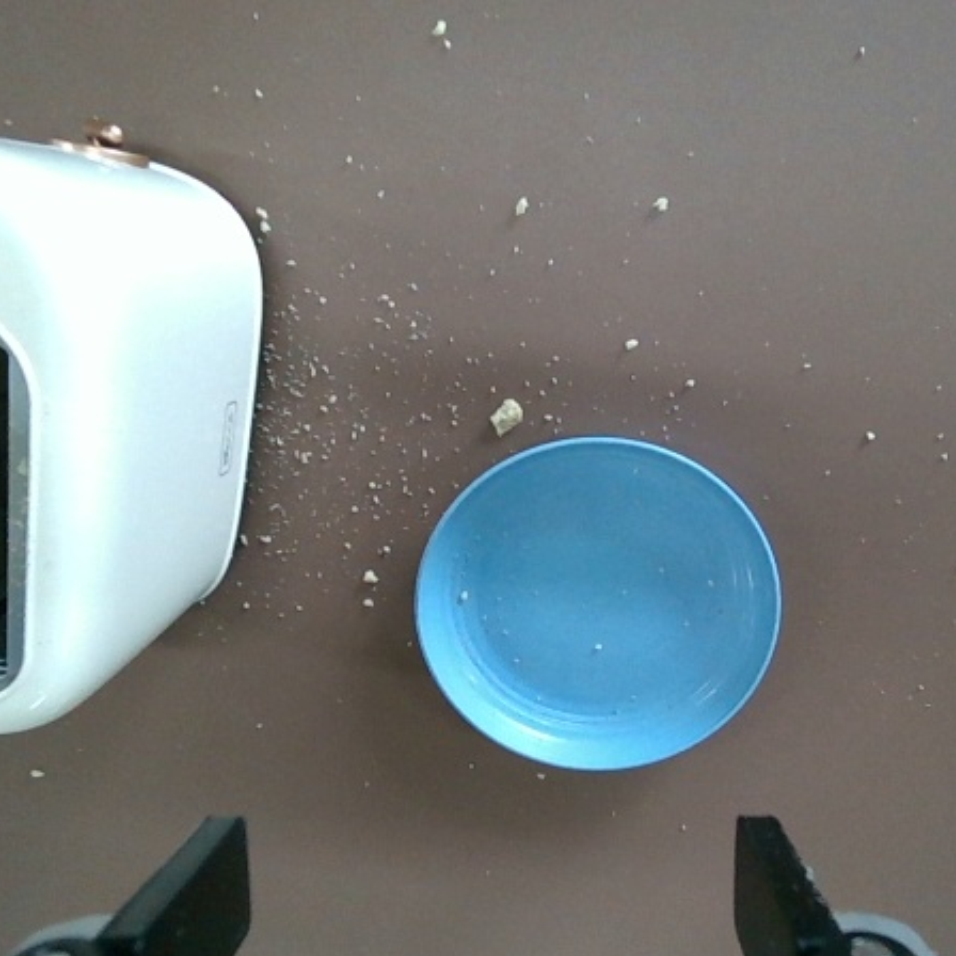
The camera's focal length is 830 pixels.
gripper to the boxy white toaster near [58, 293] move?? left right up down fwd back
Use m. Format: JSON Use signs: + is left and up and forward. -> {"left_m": 0.149, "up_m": 0.127, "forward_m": 0.114}
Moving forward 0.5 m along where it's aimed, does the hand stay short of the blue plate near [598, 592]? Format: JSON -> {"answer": false}
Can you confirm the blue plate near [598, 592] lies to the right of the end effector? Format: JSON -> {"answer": true}
